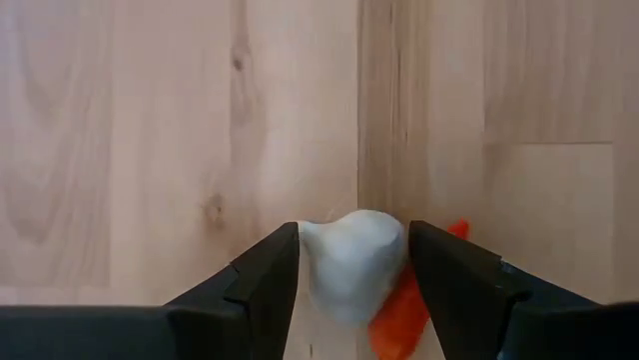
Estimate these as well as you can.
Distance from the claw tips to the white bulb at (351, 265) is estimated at 0.9 centimetres.
